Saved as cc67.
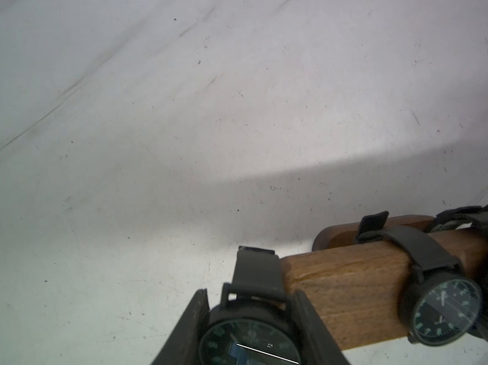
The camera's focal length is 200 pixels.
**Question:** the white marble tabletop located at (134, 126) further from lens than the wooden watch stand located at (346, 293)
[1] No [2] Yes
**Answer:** 2

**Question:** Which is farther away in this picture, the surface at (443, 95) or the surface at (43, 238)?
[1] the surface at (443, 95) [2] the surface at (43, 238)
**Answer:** 1

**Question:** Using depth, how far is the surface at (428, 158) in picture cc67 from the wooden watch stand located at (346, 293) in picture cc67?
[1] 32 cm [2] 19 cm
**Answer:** 2

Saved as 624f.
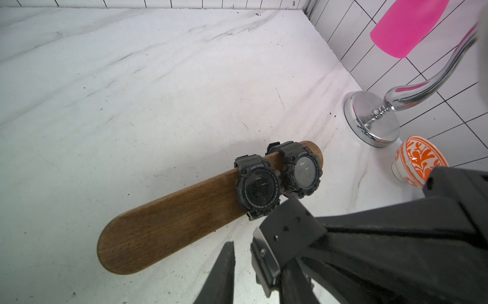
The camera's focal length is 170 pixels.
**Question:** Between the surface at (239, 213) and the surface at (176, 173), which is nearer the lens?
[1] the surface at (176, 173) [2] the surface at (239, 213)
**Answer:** 2

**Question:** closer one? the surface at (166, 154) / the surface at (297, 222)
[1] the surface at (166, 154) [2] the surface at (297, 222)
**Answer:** 2

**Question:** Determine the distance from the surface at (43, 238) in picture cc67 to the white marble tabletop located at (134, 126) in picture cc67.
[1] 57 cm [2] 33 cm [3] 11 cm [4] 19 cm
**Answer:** 3

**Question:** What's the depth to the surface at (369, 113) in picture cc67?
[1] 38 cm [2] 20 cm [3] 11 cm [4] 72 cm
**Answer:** 2

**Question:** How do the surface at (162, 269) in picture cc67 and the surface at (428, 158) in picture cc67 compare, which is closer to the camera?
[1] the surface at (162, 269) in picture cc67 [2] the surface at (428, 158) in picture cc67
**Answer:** 1

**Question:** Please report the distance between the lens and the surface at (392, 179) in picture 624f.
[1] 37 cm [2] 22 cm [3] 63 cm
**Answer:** 1

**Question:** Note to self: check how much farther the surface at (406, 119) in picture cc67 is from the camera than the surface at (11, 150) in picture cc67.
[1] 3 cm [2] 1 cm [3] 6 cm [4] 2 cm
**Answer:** 1

